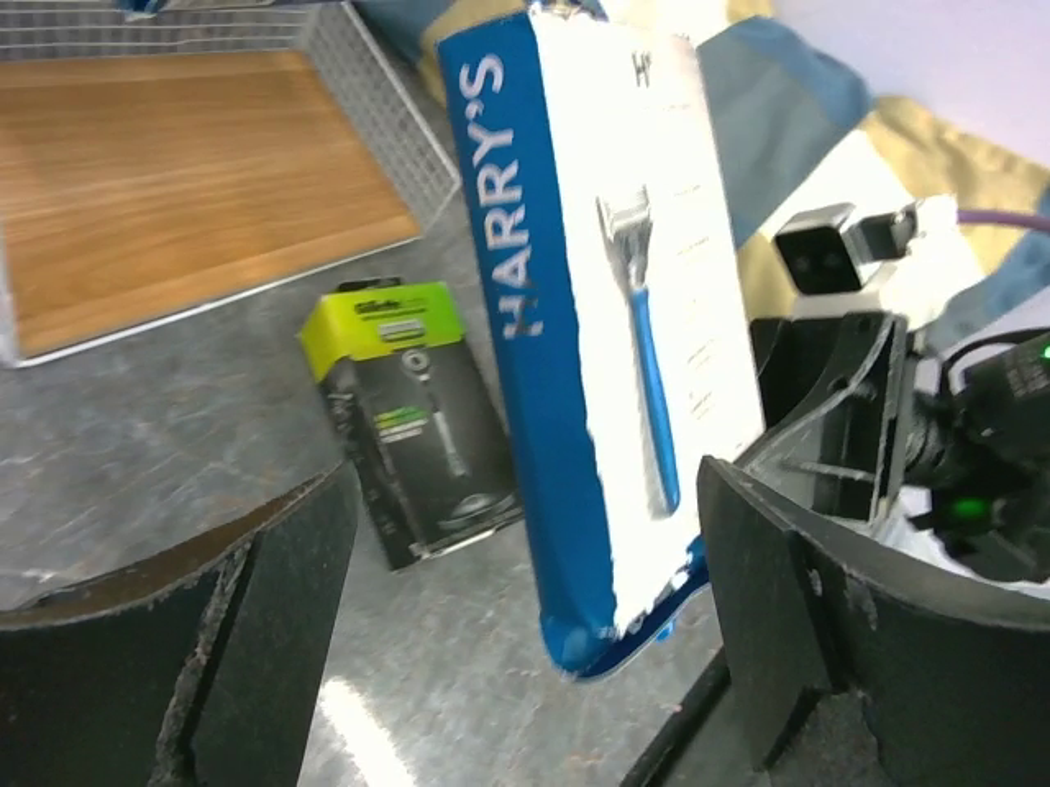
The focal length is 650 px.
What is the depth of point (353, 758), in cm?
36.8
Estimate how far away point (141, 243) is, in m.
0.40
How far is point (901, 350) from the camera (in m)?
0.29
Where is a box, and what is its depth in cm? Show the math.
Location: (417, 422)
Edge pixels: (361, 282), (464, 543)
Size in the image = √((464 − 361)² + (543 − 282)²) = 281 px
Real size ≈ 19.2 cm
Depth = focal length × real size / size in the image = 650 × 19.2 / 281 = 44.4 cm
